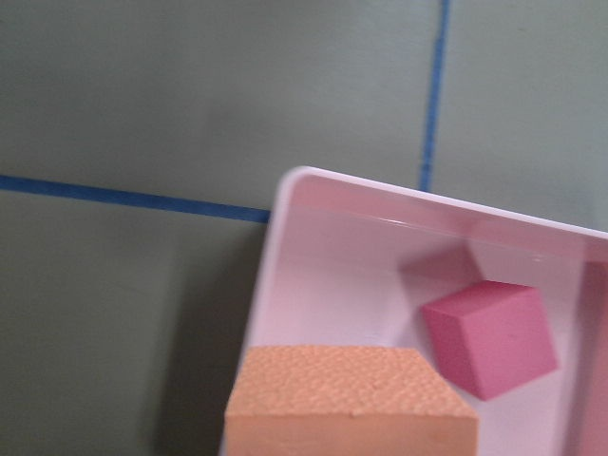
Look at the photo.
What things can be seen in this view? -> A pale pink container, a dark pink cube, an orange block-shaped object, and a grey surface with blue lines.
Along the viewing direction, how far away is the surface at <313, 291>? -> 338mm.
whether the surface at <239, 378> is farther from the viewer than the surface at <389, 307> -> Nope.
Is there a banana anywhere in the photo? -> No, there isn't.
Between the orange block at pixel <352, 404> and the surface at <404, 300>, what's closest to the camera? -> The orange block at pixel <352, 404>.
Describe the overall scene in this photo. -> A wrist or gripper camera looks down at a pale pink container resting on a grey surface marked with blue lines. A dark pink cube sits inside the container, and an orange block-shaped object appears close to the camera at the bottom edge. The image is somewhat blurry, with soft shadows on the surface.
